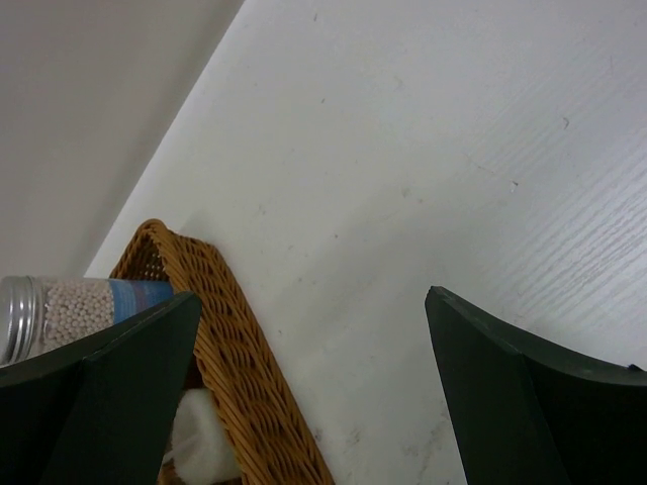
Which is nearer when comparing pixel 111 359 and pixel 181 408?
pixel 111 359

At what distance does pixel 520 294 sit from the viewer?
0.198 meters

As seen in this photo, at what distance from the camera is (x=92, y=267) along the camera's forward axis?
24.07 inches

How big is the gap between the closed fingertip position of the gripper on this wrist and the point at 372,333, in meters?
0.114

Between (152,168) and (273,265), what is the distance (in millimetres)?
303

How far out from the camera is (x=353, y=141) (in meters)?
0.294

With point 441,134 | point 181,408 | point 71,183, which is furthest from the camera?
point 71,183

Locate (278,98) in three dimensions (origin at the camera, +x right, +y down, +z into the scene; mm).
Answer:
(-43, -136, 366)

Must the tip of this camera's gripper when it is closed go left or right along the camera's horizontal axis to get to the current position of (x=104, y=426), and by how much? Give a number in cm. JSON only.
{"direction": "left", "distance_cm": 4.3}

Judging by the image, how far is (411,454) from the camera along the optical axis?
8.66 inches

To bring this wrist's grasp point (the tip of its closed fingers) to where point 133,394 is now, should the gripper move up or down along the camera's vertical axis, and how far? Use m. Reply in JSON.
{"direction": "down", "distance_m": 0.018}

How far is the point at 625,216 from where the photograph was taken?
0.175 metres

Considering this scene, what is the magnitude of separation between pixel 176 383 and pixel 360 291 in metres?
0.157

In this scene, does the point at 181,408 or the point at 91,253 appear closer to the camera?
the point at 181,408

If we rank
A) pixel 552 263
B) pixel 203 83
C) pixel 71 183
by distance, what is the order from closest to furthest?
pixel 552 263, pixel 203 83, pixel 71 183

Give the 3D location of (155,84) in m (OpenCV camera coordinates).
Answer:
(-0.217, -0.206, 0.502)

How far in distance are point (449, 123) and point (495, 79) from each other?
3.5cm

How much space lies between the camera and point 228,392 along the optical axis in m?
0.245

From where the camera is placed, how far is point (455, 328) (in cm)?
11.5

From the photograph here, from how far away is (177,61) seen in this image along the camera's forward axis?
49.4 centimetres

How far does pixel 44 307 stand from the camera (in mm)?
250

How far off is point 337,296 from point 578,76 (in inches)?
7.37

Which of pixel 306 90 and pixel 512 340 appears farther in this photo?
pixel 306 90

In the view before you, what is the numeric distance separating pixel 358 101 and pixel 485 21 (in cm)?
9.8

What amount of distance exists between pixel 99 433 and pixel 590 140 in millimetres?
225

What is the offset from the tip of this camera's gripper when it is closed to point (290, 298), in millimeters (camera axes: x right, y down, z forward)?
(-22, 21, 158)

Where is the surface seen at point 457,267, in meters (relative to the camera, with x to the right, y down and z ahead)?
(0.074, 0.012, 0.223)
